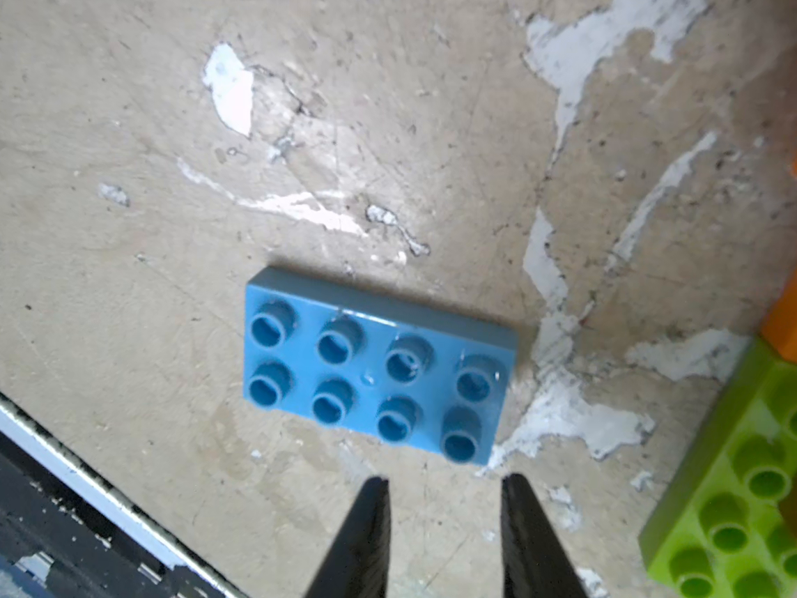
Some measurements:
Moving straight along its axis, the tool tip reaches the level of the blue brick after 0.02 m.
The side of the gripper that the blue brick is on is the left.
